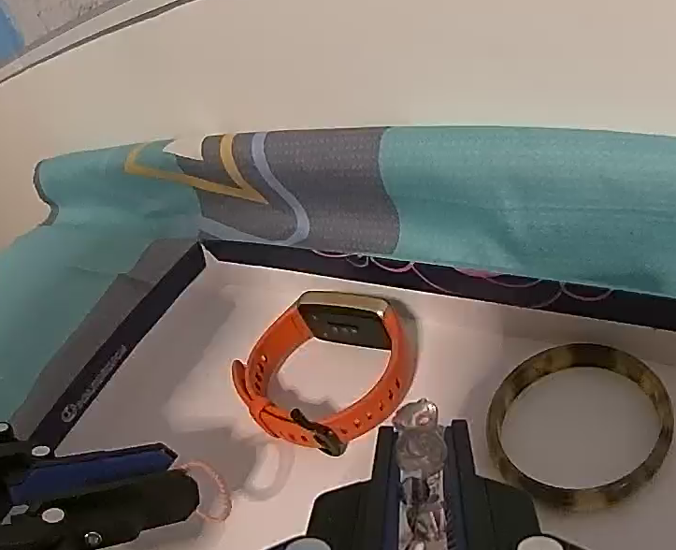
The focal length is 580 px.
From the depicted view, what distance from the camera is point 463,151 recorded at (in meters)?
0.26

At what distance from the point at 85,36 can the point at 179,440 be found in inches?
12.82

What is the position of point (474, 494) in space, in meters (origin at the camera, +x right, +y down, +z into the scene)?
(0.022, 0.037, 0.089)

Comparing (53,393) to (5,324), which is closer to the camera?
(53,393)

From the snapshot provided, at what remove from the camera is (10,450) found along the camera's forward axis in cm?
16.8

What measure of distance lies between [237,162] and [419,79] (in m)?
0.13

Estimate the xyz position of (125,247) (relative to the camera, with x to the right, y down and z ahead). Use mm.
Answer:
(-157, -21, 402)

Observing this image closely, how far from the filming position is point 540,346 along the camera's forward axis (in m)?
0.20

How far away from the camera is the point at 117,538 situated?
15.0cm

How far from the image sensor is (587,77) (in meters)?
0.21

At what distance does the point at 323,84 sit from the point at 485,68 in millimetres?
95

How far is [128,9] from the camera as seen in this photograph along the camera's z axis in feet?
1.13

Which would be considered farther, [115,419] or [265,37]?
[265,37]

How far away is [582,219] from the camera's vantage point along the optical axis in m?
0.24

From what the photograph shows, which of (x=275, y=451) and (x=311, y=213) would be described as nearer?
(x=275, y=451)

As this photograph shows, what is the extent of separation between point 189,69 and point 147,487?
277 millimetres

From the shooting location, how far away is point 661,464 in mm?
147

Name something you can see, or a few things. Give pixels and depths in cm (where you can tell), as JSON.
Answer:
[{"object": "tortoiseshell bangle", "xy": [587, 427]}, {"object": "orange smartwatch", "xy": [330, 376], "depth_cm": 23.1}, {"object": "clear crystal bead bracelet", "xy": [424, 498]}]
